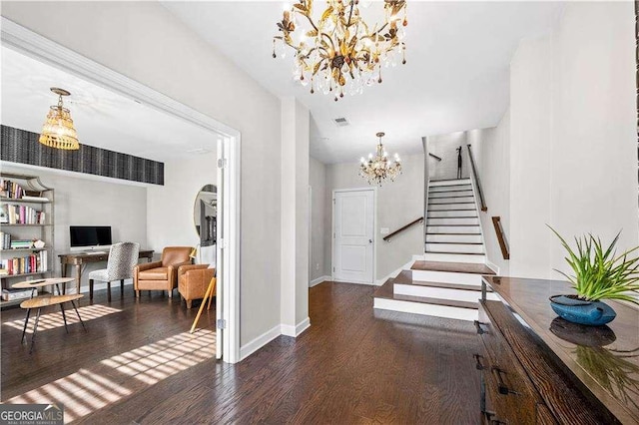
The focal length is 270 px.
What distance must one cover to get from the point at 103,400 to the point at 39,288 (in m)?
4.69

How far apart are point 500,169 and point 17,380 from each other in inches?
228

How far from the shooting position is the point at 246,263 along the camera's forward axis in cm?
269

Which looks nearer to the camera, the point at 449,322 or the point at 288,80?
the point at 288,80

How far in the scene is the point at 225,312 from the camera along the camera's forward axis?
8.40 ft

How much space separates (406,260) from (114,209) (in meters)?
6.53

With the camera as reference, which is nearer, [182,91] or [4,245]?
[182,91]

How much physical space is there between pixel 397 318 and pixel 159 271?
413cm

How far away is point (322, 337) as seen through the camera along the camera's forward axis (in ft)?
10.3

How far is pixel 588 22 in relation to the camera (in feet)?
5.06

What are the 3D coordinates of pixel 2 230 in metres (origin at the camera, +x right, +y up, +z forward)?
(-5.15, -0.30, 4.38)

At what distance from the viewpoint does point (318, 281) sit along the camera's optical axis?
625 cm

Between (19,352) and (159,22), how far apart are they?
3.46 meters

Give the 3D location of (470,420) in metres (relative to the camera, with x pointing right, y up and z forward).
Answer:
(0.99, -1.37, 1.77)

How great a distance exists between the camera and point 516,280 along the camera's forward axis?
5.24 feet

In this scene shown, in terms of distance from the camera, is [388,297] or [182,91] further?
[388,297]

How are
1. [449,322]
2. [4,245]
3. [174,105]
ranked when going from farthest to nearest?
[4,245] > [449,322] > [174,105]

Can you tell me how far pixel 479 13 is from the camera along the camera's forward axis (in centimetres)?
196

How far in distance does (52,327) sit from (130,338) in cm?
125

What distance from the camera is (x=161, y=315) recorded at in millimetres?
3951

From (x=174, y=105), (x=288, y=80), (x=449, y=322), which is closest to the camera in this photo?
(x=174, y=105)

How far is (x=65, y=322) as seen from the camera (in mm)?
3291

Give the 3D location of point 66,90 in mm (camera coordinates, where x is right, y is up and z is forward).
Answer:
(-2845, 1375, 3029)
